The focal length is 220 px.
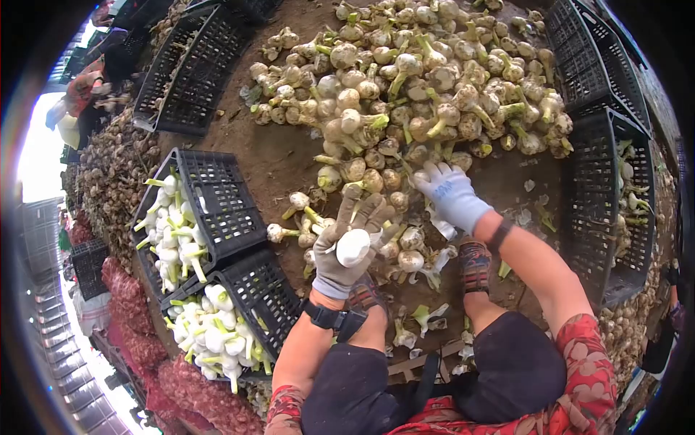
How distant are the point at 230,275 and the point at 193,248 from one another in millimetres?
109

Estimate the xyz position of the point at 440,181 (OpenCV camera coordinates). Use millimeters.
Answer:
(155, -91, 382)

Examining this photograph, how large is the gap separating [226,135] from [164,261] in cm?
42.4

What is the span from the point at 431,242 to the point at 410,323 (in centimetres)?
24.2

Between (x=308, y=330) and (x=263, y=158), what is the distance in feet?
1.57

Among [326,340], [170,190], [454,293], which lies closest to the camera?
[326,340]

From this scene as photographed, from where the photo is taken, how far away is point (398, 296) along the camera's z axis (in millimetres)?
568

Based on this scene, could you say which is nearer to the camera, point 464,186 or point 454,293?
point 464,186

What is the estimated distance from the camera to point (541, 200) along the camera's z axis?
43.2cm

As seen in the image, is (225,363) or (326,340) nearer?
(326,340)

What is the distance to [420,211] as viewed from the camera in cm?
51.1

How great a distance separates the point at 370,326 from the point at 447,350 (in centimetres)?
31.5

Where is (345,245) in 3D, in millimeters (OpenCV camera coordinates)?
(-15, 20, 322)

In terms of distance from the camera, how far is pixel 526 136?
1.214 ft

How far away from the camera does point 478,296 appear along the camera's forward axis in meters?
0.43

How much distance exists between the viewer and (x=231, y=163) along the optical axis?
22.34 inches

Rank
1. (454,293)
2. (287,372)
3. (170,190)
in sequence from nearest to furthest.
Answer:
(287,372)
(170,190)
(454,293)

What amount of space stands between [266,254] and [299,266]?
99 millimetres

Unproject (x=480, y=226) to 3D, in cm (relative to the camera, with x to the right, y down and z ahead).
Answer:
(20.7, -0.8, 33.1)

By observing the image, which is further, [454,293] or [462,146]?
[454,293]

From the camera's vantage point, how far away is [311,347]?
31.8 cm

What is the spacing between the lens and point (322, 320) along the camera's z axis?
1.106ft

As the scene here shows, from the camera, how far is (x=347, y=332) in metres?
0.35
